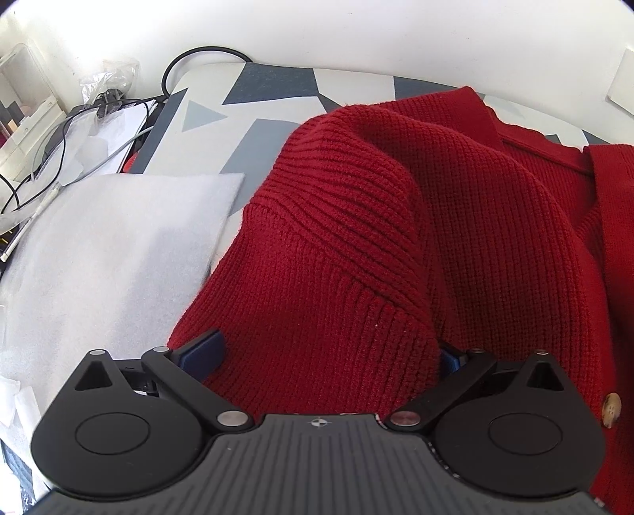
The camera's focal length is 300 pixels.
Work out how far point column 176, row 84 is from the camera's viewpoint. [cm]
Close to 29.1 centimeters.
In this image, is point column 191, row 116 over 61 centimeters away from the camera? True or false?
false
Tell me the distance from the viewpoint to point column 476, row 484. [cm]
Point column 476, row 484 sits about 3.6 centimeters away.
Find the distance between point column 140, row 145 and the camera. [cm]
Estimated at 26.3 centimeters.
2 centimeters: is point column 167, row 478 farther than that from the camera? True or false?
true
